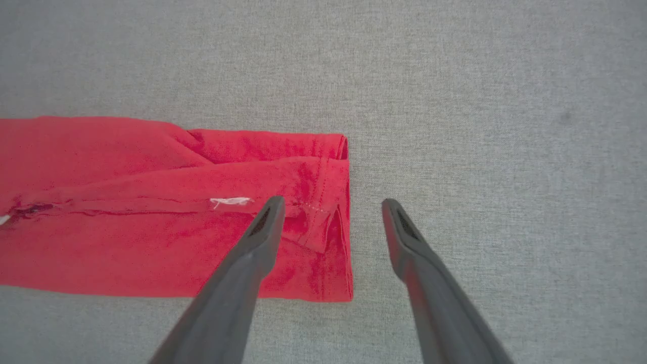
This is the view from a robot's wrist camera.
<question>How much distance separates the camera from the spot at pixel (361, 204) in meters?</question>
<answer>Roughly 0.167 metres.</answer>
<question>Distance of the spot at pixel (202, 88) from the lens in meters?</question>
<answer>Roughly 0.198 metres.</answer>
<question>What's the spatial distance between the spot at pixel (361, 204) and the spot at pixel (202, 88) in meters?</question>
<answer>Roughly 0.155 metres.</answer>
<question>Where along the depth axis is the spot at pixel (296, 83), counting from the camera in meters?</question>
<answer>Roughly 0.186 metres.</answer>
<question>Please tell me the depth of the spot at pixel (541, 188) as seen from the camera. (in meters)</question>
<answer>Roughly 0.155 metres.</answer>
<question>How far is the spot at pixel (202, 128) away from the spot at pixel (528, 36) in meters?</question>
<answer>Roughly 0.249 metres.</answer>
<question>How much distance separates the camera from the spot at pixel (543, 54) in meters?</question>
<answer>Roughly 0.169 metres.</answer>
